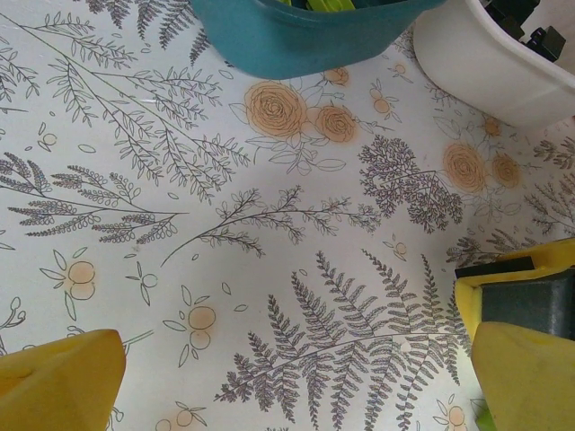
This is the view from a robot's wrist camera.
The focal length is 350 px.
How far is the teal container near [296, 36] from the tool's pointing line, up or down, in the wrist camera image, in mm?
=> 77 up
How much more forward travel do the fingers need to be level with the white container near [484, 64], in mm?
=> 190
if the hand moves 200 millimeters straight ahead, does it still fall short of the teal container near [296, 36]
=> No
